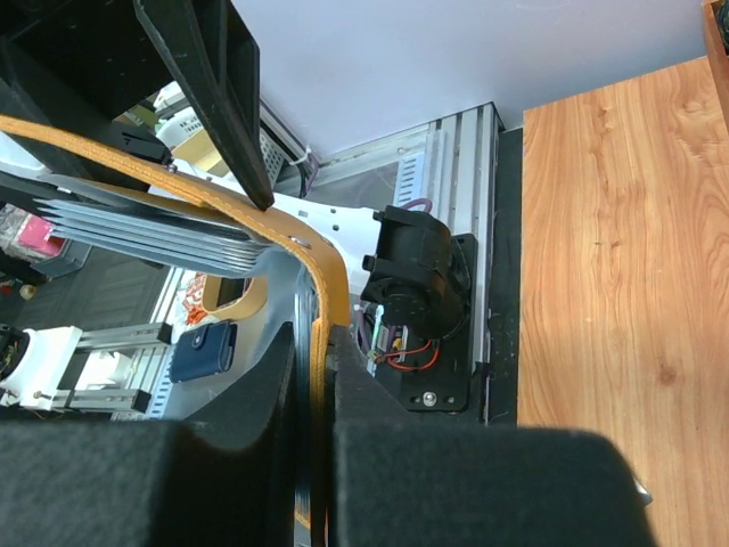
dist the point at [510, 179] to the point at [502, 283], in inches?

5.5 inches

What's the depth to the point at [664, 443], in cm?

37.2 centimetres

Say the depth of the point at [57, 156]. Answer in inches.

5.9 inches

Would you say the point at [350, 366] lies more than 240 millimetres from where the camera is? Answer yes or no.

no

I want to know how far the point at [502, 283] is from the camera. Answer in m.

0.526 metres

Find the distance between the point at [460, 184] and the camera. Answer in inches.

24.1 inches

